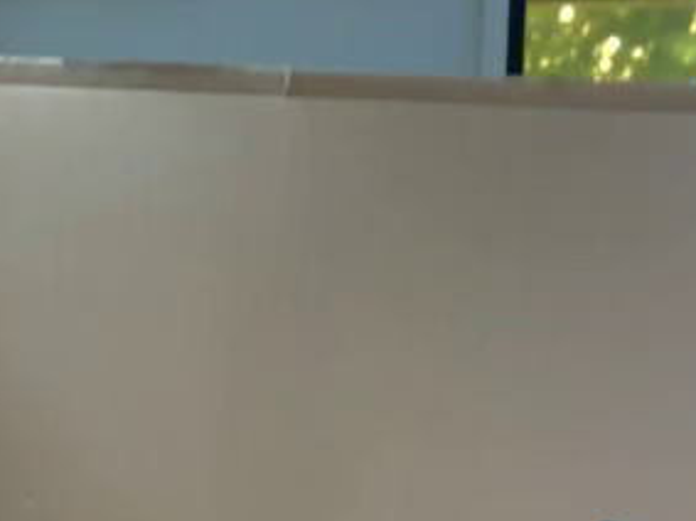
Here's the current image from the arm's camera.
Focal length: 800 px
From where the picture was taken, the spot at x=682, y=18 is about 2.728 m away.
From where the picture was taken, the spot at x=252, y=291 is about 0.953 m away.
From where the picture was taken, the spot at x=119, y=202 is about 0.948 m away.
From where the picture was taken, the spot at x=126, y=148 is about 0.947 m away.
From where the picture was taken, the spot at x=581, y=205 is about 0.954 m away.
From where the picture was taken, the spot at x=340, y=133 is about 0.949 m away.
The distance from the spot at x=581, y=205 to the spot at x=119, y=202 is 0.529 m.
